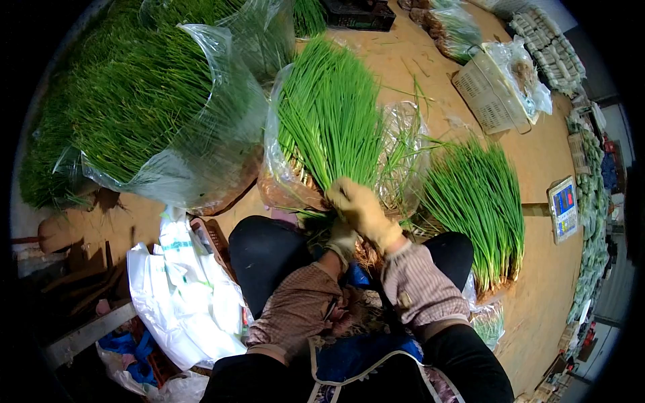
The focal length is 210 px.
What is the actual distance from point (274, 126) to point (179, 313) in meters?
0.628

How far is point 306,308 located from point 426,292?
7.78 inches

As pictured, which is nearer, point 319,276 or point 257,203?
point 319,276

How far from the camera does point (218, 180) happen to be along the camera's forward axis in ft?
1.655

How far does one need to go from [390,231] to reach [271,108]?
0.453 m

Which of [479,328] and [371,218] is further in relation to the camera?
[479,328]

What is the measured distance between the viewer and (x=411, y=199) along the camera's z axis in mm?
746

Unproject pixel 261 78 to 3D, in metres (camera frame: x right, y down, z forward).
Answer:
(-0.218, -0.461, 0.570)

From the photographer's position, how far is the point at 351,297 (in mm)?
420

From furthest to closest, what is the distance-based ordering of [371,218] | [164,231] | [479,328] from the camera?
[479,328] > [164,231] > [371,218]

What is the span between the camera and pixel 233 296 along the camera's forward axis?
59.3cm

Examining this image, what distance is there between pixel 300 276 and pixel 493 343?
1.133 m

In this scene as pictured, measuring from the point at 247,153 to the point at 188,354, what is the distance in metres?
0.699

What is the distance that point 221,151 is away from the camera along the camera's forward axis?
1.317ft

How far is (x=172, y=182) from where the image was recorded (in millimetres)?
365

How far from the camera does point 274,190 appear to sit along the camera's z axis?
566 mm

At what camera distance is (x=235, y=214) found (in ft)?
2.383

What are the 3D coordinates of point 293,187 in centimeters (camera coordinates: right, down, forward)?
(-8.5, -7.0, 54.4)

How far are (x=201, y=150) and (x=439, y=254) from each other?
22.08 inches

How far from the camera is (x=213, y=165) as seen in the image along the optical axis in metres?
0.416

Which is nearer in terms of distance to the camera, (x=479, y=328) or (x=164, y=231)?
(x=164, y=231)

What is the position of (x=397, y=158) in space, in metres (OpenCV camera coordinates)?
(0.294, -0.226, 0.791)

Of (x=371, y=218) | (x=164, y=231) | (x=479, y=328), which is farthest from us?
(x=479, y=328)
